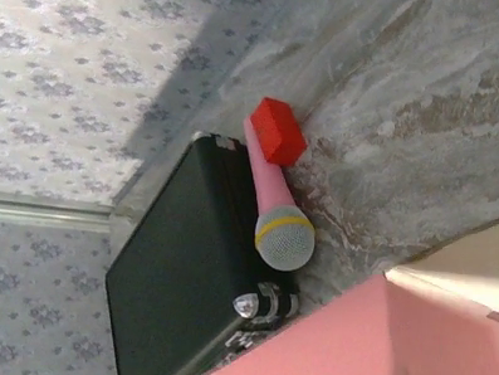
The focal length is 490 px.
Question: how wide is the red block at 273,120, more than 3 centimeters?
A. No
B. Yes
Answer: B

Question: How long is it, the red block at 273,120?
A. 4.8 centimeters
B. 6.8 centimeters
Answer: B

